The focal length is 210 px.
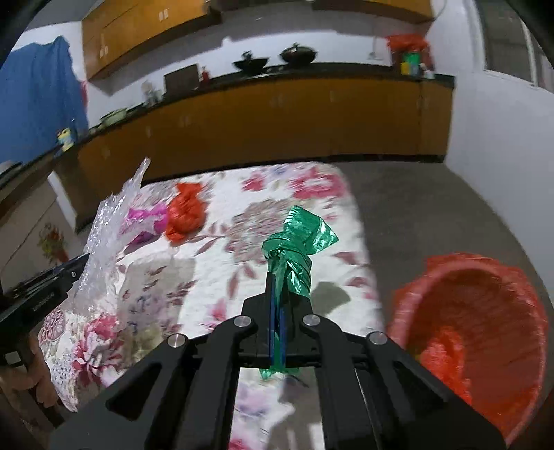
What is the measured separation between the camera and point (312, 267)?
24.9 centimetres

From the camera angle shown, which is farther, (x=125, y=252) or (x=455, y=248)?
(x=455, y=248)

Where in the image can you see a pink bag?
[145,218]

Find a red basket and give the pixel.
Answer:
[485, 312]

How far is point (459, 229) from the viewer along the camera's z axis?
35.01 inches

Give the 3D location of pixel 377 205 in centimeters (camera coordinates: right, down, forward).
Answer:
(60.0, -11.5, 116.3)

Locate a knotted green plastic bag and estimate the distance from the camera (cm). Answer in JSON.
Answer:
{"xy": [294, 242], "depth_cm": 15.4}

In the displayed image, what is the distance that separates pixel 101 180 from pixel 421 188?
2.565 metres

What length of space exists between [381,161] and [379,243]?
1.045 m

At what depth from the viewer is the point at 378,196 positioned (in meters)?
1.234

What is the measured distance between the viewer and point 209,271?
0.266m

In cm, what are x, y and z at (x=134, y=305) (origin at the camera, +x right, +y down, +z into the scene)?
(-19.3, 10.9, 22.7)

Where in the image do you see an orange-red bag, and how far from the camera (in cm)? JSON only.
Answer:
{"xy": [185, 211], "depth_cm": 32.2}

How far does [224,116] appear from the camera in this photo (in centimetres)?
147.2

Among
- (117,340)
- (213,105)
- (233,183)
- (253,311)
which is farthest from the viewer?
(213,105)

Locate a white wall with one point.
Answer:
(502, 156)

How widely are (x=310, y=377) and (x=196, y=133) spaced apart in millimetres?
1803

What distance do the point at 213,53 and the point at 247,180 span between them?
2007 millimetres

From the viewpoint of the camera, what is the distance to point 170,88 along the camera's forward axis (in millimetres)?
1696

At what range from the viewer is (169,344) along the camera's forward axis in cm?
6.1

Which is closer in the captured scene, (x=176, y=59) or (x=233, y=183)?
(x=233, y=183)

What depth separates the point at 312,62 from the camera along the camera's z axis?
1.568m
